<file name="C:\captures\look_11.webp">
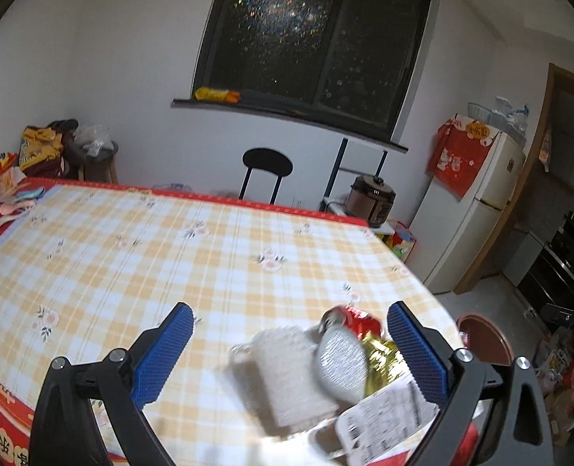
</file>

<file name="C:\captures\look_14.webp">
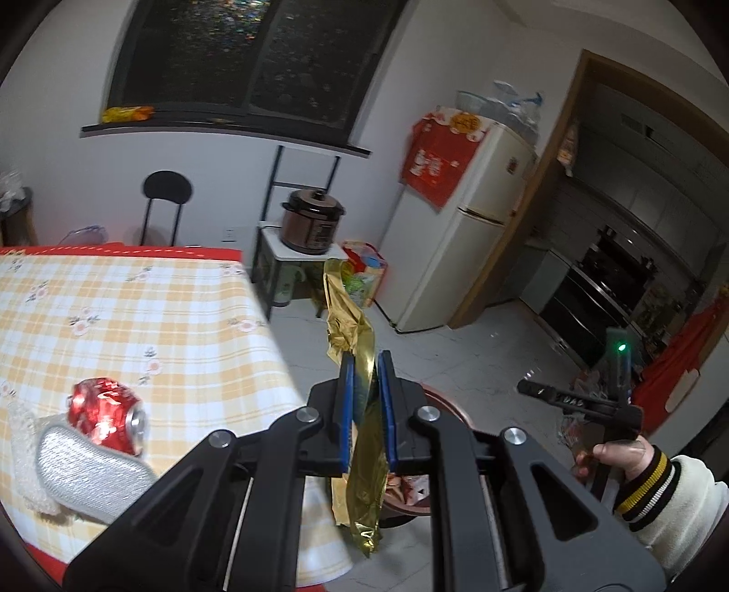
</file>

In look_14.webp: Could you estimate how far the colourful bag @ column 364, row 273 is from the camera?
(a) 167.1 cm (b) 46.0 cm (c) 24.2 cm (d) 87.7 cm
(a) 167.1 cm
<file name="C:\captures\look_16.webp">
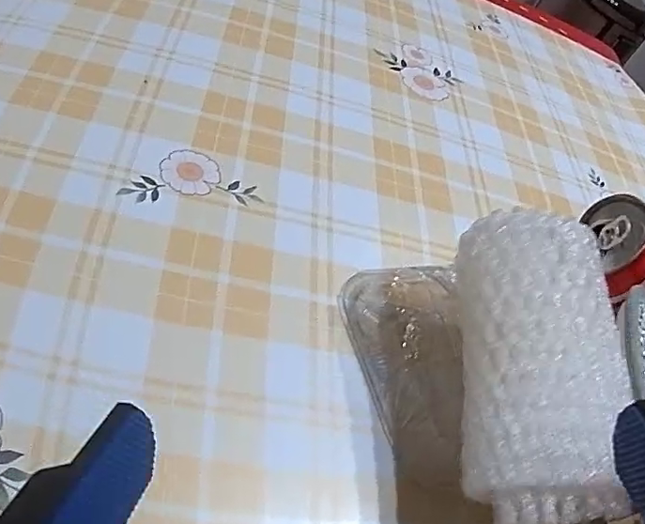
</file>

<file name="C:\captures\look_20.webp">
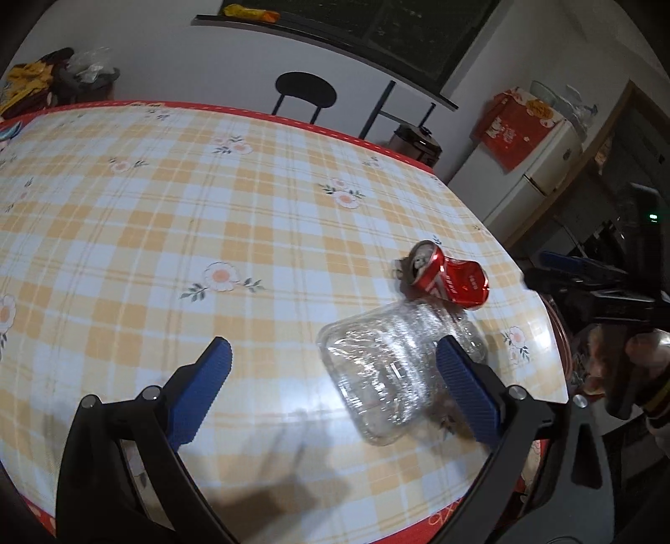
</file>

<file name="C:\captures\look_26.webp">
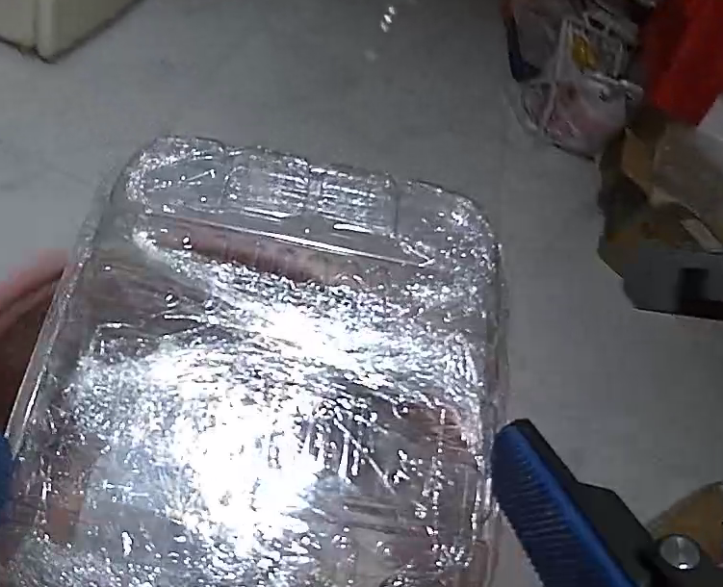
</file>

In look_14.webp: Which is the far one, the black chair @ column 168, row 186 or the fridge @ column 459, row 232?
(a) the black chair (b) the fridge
(b) the fridge
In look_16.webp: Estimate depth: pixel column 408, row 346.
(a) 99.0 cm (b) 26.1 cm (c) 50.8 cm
(b) 26.1 cm
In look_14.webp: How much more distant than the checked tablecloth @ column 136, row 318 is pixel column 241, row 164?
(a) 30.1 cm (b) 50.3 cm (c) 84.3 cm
(c) 84.3 cm
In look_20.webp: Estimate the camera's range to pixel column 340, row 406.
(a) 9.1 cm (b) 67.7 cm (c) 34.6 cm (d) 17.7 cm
(d) 17.7 cm
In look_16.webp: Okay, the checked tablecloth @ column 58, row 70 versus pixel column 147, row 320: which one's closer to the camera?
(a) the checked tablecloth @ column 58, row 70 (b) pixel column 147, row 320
(b) pixel column 147, row 320
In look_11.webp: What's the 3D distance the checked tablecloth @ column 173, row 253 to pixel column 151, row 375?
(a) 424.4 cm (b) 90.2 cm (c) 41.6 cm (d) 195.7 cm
(c) 41.6 cm
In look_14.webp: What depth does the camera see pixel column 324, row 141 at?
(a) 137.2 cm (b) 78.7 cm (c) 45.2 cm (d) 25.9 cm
(a) 137.2 cm
